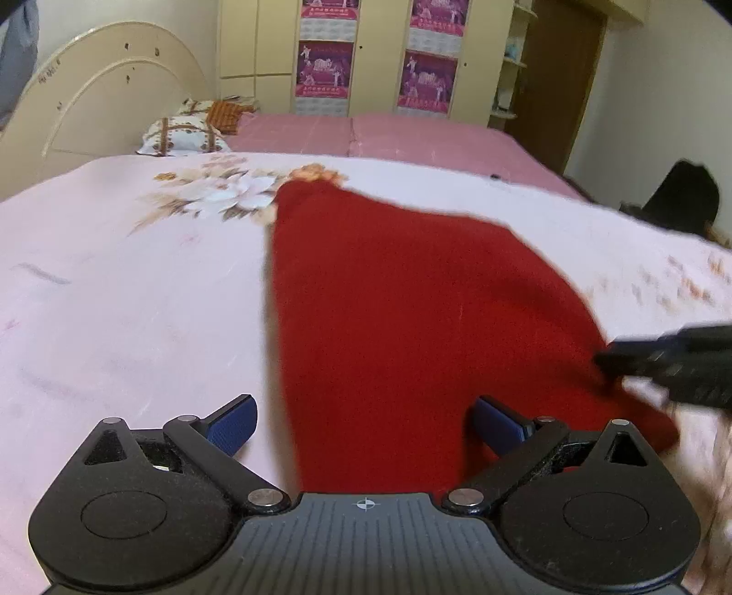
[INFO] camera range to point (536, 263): 23.2 cm
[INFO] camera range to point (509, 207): 41.1 cm
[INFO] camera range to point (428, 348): 16.8 cm
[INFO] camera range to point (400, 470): 12.4 cm
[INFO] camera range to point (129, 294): 22.3 cm
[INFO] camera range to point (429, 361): 16.2 cm
